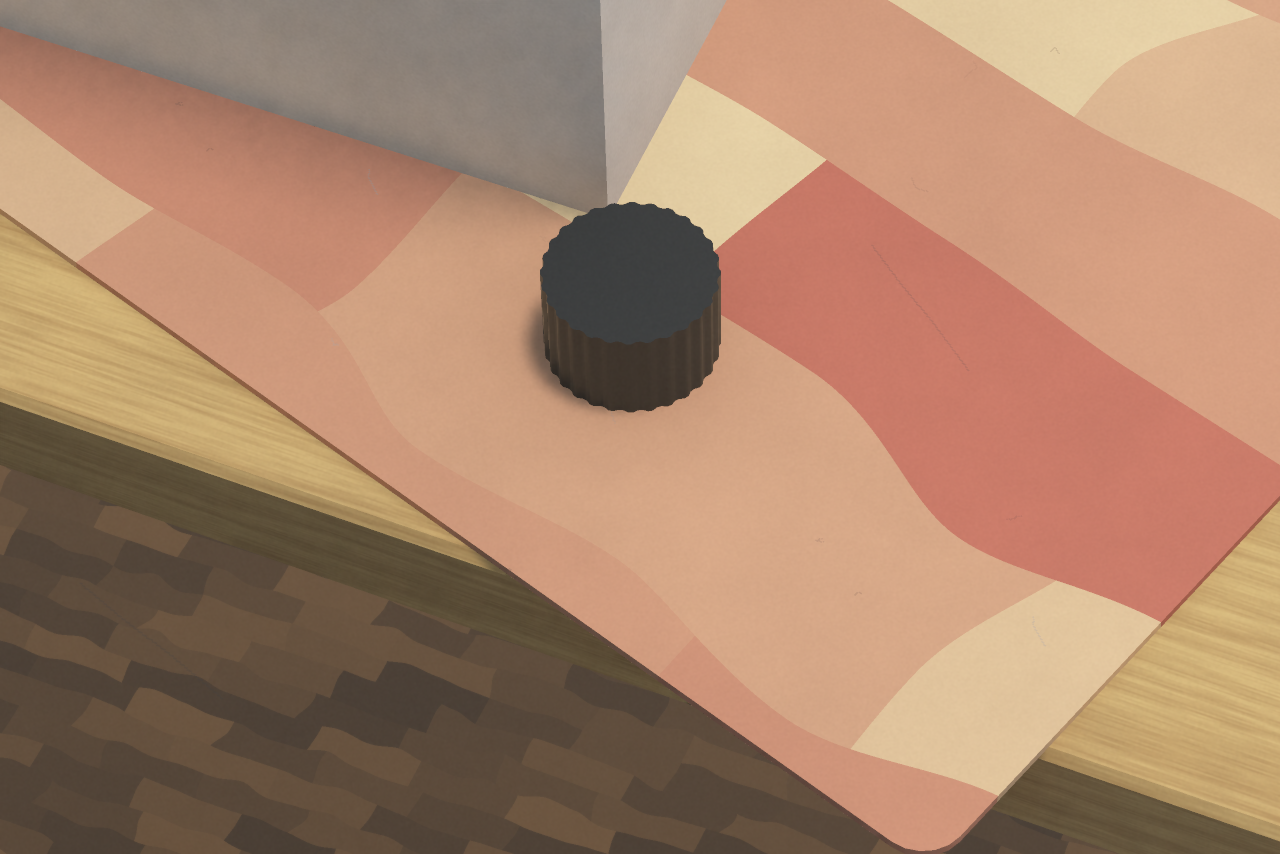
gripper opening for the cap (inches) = 1.4
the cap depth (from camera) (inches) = 35.0
